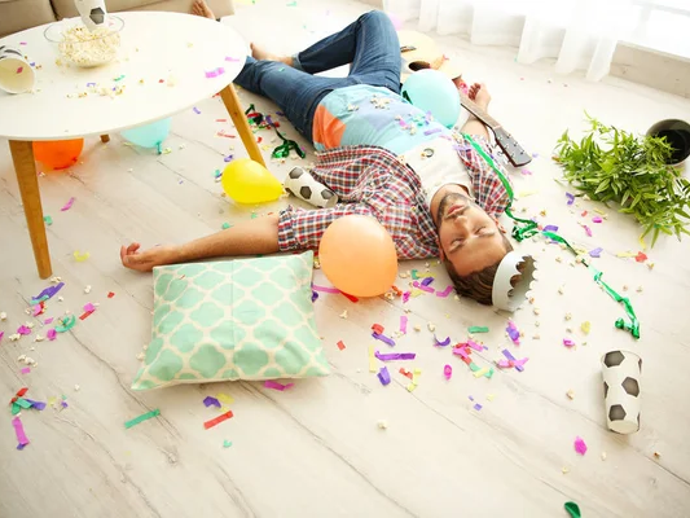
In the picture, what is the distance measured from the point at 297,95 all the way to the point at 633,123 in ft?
4.28

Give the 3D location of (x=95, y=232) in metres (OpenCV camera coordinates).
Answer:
(-0.76, -0.08, 1.64)

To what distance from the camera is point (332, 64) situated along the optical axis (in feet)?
7.22

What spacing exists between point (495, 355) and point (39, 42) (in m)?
1.64

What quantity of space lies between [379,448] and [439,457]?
0.13 m

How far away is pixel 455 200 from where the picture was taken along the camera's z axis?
1427 mm

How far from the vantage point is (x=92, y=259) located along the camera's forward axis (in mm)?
1548

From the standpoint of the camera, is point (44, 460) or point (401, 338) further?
point (401, 338)

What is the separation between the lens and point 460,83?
2130 mm

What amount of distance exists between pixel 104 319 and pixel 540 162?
1.50 m

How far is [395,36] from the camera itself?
2.04 meters

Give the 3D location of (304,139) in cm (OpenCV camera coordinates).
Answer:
(-15, -45, 199)

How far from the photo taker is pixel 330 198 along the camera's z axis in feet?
5.43

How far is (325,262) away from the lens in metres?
1.34

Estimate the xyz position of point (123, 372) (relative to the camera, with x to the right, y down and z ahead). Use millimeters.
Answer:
(-528, 270, 1278)

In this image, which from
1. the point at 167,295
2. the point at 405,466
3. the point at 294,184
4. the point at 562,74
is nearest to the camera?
the point at 405,466

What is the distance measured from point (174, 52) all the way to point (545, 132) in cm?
135

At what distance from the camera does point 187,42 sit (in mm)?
1646

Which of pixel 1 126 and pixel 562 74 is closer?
pixel 1 126

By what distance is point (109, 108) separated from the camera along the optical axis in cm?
138

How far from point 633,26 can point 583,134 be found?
66cm

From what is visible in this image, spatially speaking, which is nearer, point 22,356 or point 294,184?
point 22,356

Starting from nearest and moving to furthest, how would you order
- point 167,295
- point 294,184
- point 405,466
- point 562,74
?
1. point 405,466
2. point 167,295
3. point 294,184
4. point 562,74
